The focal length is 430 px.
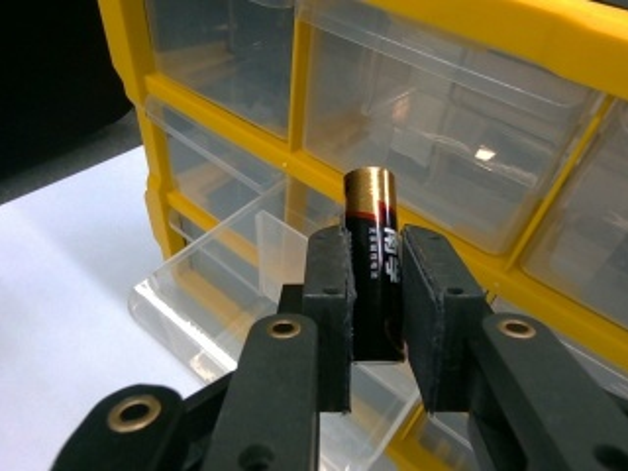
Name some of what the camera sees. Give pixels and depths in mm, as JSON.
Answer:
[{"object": "black battery", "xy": [373, 265], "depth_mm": 99}]

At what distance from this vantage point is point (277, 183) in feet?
0.771

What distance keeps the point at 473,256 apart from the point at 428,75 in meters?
0.079

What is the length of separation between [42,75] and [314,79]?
1.160 metres

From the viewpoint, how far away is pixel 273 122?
230mm

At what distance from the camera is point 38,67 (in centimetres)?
106.5

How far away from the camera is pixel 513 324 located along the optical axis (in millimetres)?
69

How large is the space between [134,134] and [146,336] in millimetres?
1255

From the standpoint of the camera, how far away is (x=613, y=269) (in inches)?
5.95

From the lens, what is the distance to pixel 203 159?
28.7 cm

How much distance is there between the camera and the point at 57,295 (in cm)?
41.1

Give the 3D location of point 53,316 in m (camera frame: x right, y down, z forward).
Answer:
(-0.233, 0.073, 0.394)

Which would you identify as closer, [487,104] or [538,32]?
[538,32]

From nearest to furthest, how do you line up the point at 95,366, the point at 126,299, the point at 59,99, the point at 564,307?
the point at 564,307 → the point at 95,366 → the point at 126,299 → the point at 59,99

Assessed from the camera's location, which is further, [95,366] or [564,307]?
[95,366]

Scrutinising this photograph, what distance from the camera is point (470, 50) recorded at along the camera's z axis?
0.140 metres

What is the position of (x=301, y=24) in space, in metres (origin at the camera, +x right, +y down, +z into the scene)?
(-0.005, -0.089, 0.180)

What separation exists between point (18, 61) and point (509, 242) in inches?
47.98
